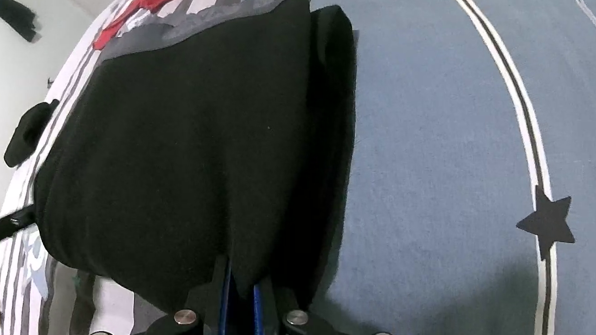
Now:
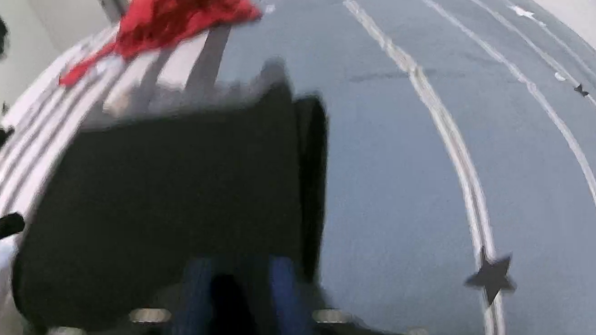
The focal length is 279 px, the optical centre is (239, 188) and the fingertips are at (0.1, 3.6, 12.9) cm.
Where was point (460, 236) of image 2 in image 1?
[513, 164]
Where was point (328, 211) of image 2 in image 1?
[357, 138]
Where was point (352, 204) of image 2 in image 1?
[389, 129]
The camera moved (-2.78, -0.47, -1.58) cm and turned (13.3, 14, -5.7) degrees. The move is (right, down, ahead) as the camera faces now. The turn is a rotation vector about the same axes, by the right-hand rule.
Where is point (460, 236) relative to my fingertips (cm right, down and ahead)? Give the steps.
Match in image 1: (513, 164)
Lens distortion: too large to triangulate
Estimated depth ≈ 13.8 cm
Right of the camera ≈ 14.5 cm
Down from the camera ≈ 3.1 cm
From the fingertips = (right, down, depth) - fingertips = (14.5, 3.1, 13.8) - (0.1, 3.6, 12.9) = (14.4, -0.5, 0.9) cm
Between the fingers? no
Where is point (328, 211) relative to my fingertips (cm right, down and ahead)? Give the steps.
Match in image 1: (357, 138)
Lens distortion: too large to triangulate
Estimated depth ≈ 18.1 cm
Right of the camera ≈ 6.0 cm
Down from the camera ≈ 1.5 cm
From the fingertips = (right, down, depth) - fingertips = (6.0, 1.5, 18.1) - (0.1, 3.6, 12.9) = (5.9, -2.1, 5.2) cm
Between the fingers? no
